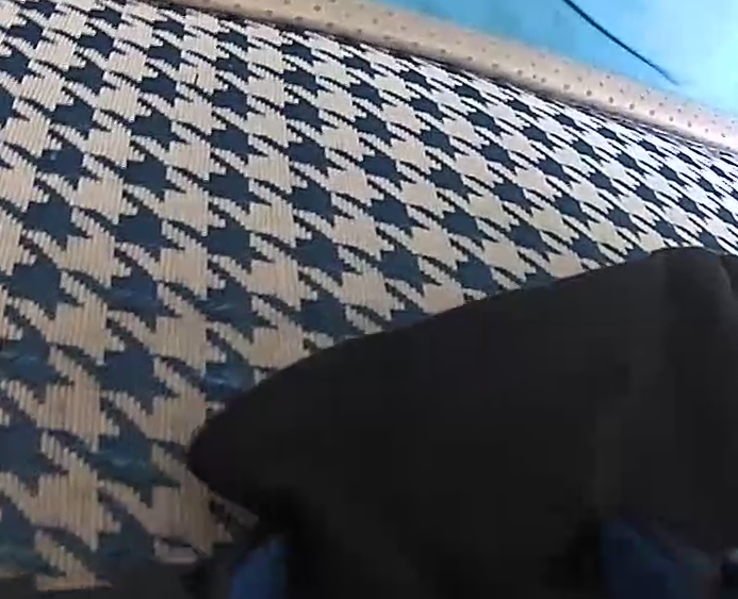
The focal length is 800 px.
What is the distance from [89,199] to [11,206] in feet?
0.07

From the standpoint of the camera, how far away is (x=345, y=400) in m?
0.14

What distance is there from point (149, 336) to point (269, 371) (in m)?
0.03

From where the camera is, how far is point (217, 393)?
0.18 meters

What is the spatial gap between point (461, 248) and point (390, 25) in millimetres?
131

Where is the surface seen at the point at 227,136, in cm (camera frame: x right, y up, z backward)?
(-4.4, 5.0, -24.0)

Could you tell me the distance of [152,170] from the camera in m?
0.22

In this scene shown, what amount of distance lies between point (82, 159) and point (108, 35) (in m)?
0.07

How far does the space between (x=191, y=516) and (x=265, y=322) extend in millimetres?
57

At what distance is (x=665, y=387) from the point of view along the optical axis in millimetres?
164

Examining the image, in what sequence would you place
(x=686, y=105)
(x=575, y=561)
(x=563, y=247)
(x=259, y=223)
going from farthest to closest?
(x=686, y=105)
(x=563, y=247)
(x=259, y=223)
(x=575, y=561)

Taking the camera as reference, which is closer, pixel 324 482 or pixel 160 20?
pixel 324 482

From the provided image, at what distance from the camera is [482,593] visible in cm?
12.5

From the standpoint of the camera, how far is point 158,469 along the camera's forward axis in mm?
160

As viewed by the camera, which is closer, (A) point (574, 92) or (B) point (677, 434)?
(B) point (677, 434)

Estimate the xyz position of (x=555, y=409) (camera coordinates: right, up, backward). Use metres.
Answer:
(0.036, -0.021, -0.149)

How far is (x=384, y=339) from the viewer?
15.1 centimetres

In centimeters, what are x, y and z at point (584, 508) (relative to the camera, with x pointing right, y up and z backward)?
(3.9, -3.8, -13.7)

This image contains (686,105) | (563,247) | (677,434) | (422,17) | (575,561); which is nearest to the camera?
(575,561)

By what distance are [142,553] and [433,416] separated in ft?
0.21

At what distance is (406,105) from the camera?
0.29 meters

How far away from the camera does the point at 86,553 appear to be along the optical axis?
0.467 ft

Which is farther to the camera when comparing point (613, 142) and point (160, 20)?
point (613, 142)
